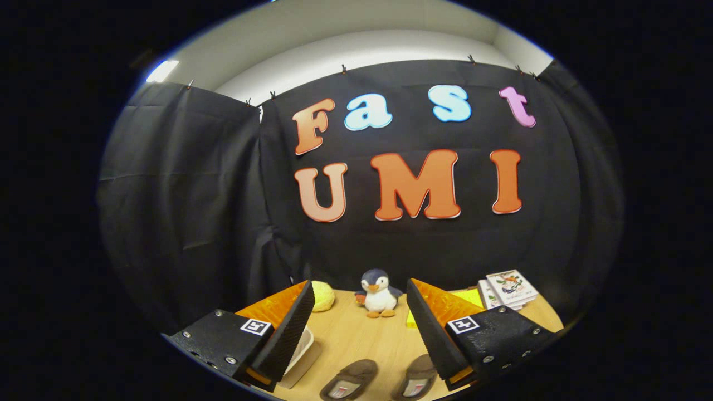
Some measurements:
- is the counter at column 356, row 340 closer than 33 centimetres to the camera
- No
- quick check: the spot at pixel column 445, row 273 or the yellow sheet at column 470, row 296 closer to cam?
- The yellow sheet at column 470, row 296
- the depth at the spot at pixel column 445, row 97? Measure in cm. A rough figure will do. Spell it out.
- Sixty-four centimetres
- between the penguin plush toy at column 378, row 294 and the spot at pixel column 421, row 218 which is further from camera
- The spot at pixel column 421, row 218
